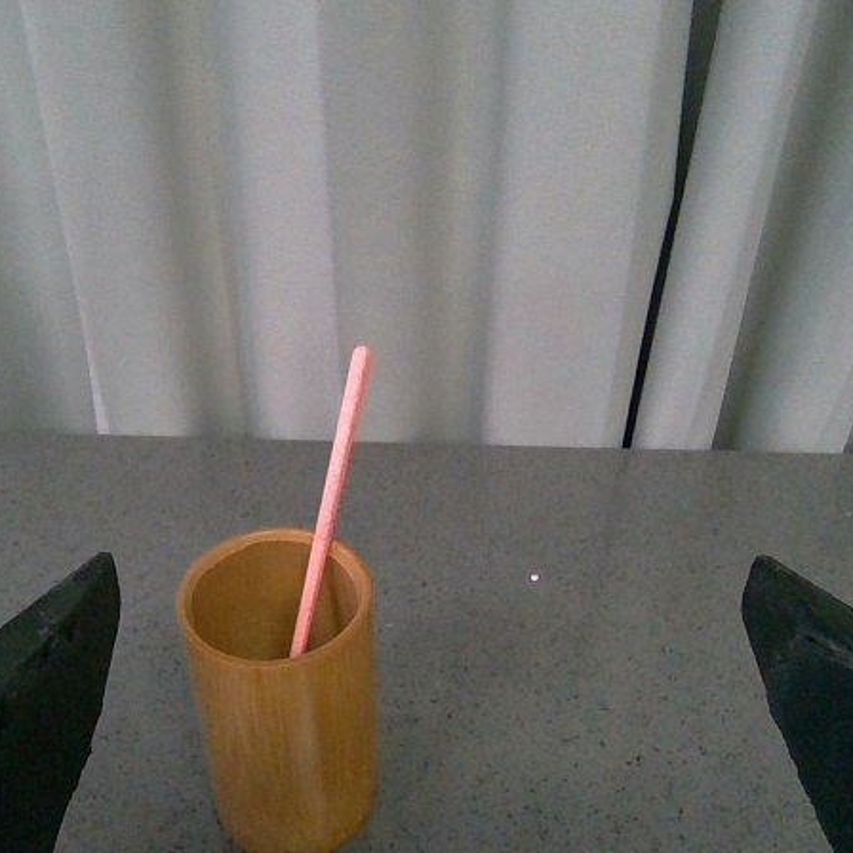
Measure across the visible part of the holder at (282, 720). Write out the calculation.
Physical size ≈ 7.6 cm
Edge pixels: (192, 692), (373, 688)
Size in the image = √((373 - 192)² + (692 - 688)²) = 181 px
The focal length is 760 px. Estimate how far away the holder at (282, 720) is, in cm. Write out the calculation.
Distance = focal length · physical size / size in the image = 760 · 7.6 / 181 = 31.9 cm
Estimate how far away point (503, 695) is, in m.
0.422
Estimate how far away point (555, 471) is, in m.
0.613
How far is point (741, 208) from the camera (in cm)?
53.2
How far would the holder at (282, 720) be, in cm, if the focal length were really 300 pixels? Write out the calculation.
Distance = focal length · physical size / size in the image = 300 · 7.6 / 181 = 12.6 cm
